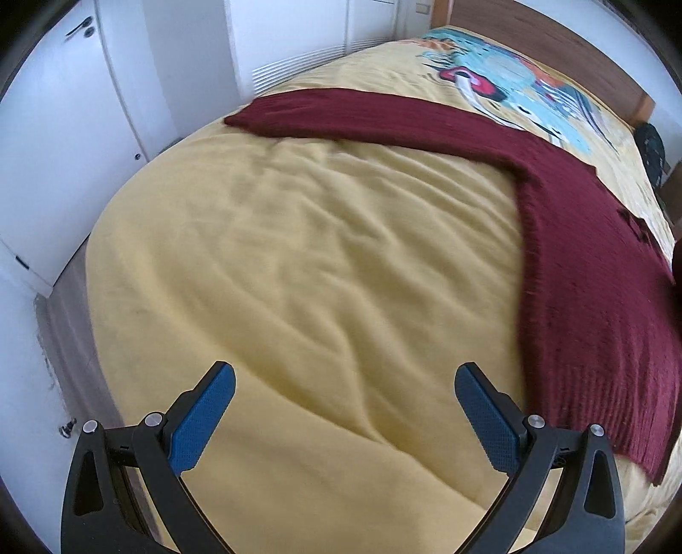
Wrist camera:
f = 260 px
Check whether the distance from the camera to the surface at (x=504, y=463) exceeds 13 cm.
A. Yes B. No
B. No
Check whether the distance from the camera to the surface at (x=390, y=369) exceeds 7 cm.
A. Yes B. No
A. Yes
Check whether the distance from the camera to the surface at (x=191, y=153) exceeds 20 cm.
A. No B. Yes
B. Yes
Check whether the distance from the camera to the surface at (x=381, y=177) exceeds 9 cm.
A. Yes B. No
A. Yes
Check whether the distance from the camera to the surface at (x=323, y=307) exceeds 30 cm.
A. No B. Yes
A. No
